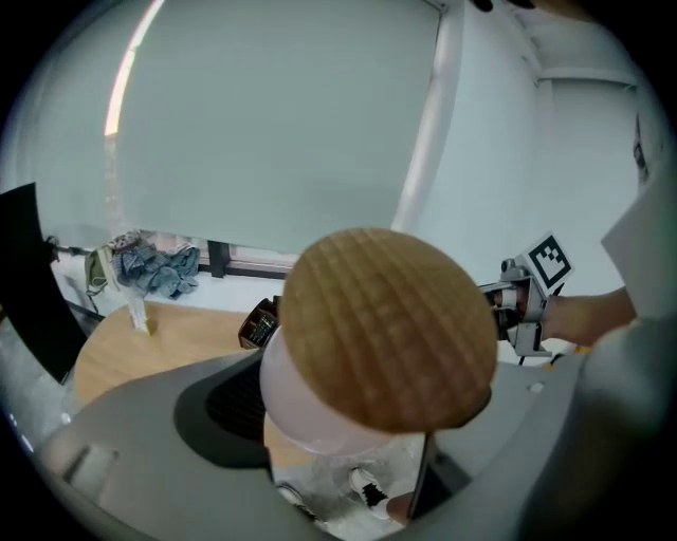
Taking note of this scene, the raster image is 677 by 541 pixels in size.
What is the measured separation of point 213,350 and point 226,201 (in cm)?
62.6

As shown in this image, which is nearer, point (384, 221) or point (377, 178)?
point (377, 178)

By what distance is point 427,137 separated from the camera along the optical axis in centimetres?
59.5

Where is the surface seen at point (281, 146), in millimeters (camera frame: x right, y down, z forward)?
(-242, -523, 558)

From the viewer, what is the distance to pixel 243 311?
67.7cm

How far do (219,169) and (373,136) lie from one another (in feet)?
2.32

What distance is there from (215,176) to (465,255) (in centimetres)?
121.0

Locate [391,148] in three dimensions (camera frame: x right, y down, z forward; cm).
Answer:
(24.8, -56.9, 62.6)

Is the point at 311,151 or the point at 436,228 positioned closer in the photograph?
the point at 311,151

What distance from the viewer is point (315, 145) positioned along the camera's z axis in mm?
579

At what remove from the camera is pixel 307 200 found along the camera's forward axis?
2.248 feet

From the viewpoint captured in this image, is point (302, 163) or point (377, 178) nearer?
point (302, 163)

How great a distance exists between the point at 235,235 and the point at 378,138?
816 millimetres

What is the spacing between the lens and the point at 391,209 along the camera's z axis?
76.4cm

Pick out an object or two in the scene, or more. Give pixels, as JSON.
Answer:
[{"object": "round wooden lid", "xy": [386, 330]}]

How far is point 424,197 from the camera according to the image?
0.64 metres

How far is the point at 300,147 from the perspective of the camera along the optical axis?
0.57 m

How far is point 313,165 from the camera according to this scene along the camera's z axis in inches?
24.37
